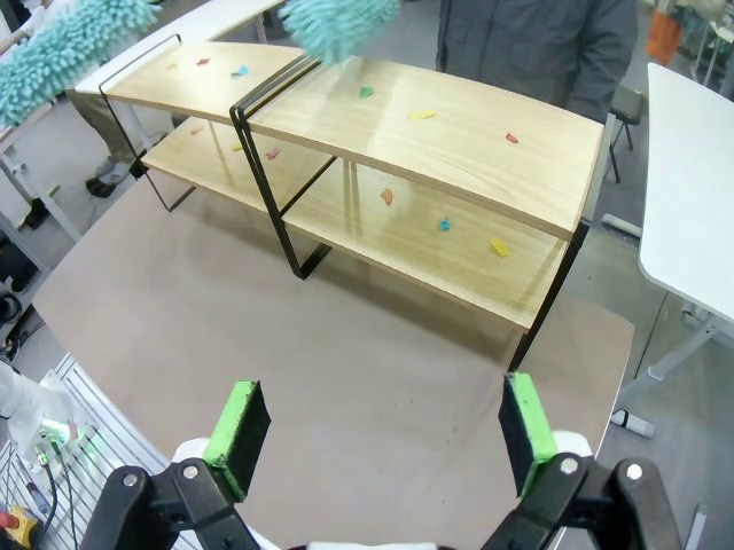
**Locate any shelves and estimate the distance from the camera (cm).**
(470, 155), 39.8 centimeters

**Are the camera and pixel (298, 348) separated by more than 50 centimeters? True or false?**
true

